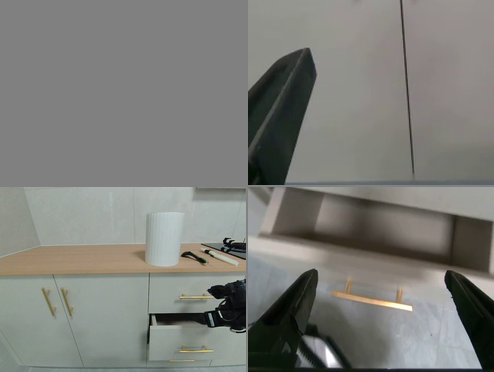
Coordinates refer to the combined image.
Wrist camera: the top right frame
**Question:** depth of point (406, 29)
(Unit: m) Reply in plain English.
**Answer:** The camera is separated from point (406, 29) by 0.530 metres.

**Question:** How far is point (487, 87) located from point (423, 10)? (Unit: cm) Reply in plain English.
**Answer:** The Euclidean distance from point (487, 87) to point (423, 10) measures 17.6 centimetres.

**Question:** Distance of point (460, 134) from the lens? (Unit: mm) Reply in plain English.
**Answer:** Point (460, 134) sits 658 millimetres from the camera.

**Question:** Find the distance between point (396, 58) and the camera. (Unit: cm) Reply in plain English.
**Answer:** The range from the camera to point (396, 58) is 56.4 centimetres.

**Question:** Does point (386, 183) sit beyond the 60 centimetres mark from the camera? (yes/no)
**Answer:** Yes.

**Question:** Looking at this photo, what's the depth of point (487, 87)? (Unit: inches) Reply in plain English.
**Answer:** Relative to the camera, point (487, 87) sits at a depth of 23.0 inches.

